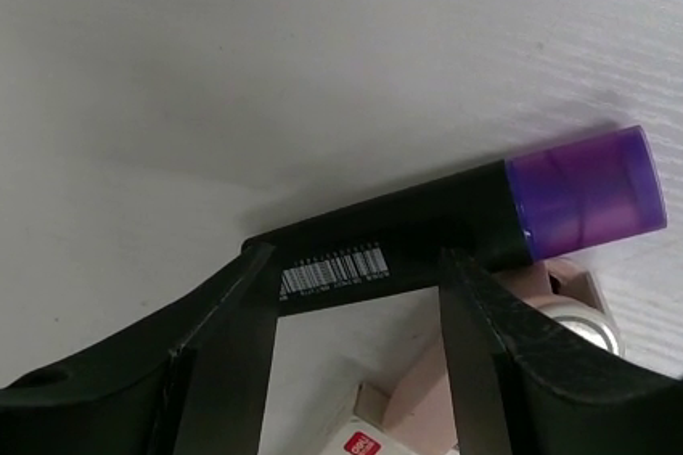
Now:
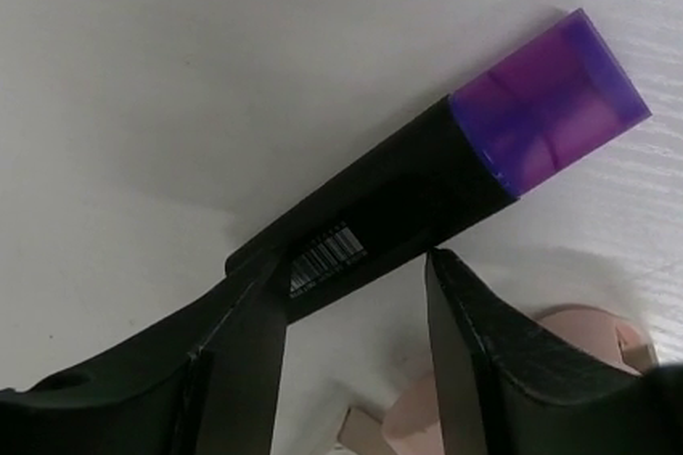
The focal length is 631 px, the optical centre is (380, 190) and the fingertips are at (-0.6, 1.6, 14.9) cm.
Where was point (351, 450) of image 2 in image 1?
[366, 422]
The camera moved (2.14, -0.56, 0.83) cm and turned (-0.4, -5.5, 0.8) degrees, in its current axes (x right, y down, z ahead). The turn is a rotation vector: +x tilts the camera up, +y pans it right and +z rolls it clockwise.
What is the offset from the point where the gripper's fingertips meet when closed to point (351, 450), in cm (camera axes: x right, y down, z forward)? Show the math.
Same point in image 1: (366, 422)
Lens distortion: small
Corrected for the turn = (366, 422) rotated by (0.4, 5.5, -0.8) degrees = (430, 417)
Parallax in x = 430 − 351 = 79 px
Pixels from centre = 430 − 380 = 50 px
Depth = (focal length × move right − pixels from centre × move ahead) ÷ parallax = (631 × 2.14 − 50 × 0.83) ÷ 79 = (1350.34 − 41.5) ÷ 79 = 1308.84 ÷ 79 = 16.6 cm
Right of the camera = (x − centre x) × depth ÷ focal length = (351 − 380) × 16.6 ÷ 631 = -0.8 cm
Down from the camera = (y − centre y) × depth ÷ focal length = (450 − 190) × 16.6 ÷ 631 = 6.8 cm
From the fingertips = (right, down, depth) − fingertips = (-0.8, 6.8, 16.6) − (-0.6, 1.6, 14.9) = (-0.2, 5.2, 1.7) cm
Between the fingers? no
